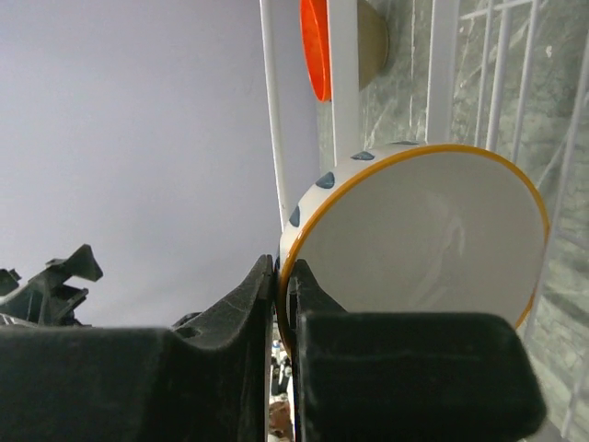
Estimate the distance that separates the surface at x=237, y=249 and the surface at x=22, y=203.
That's roughly 51.0 centimeters.

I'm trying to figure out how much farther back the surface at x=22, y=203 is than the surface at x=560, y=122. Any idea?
Something like 65.1 centimeters.

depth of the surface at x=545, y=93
I'd say 18.8 centimeters.

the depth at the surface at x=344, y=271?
Roughly 16.4 centimeters from the viewpoint.

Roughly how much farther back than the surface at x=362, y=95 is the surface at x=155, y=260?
My estimate is 44.5 centimeters.

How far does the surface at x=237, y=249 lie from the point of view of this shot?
95.9 centimeters from the camera.

